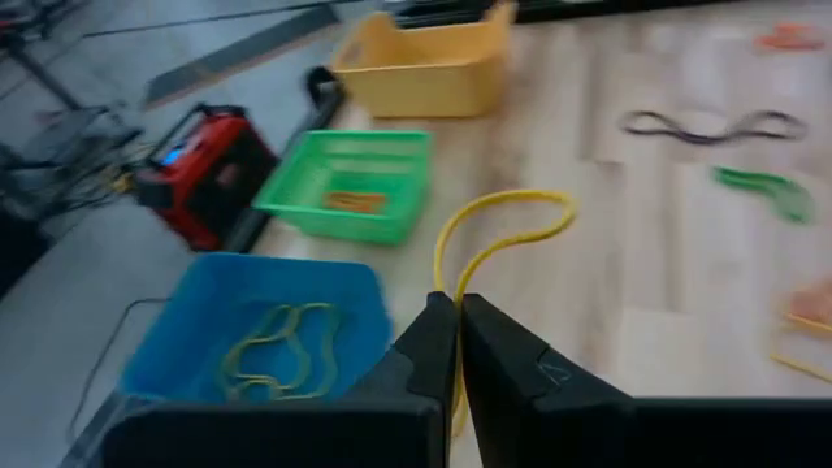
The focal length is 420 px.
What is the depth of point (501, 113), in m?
0.49
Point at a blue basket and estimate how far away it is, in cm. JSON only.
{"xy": [232, 287], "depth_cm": 39.5}
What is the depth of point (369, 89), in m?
0.50
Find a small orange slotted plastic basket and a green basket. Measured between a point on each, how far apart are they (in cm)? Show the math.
Small orange slotted plastic basket: at (425, 72), depth ≈ 44.8 cm
Green basket: at (342, 161), depth ≈ 47.6 cm
Offset in the image plane ≈ 13.0 cm
Depth offset = 47.6 - 44.8 = 2.8 cm
Total distance = sqrt(offset in the image plane^2 + depth offset^2) = sqrt(13.0^2 + 2.8^2) = 13.3 cm
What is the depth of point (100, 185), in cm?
233.9
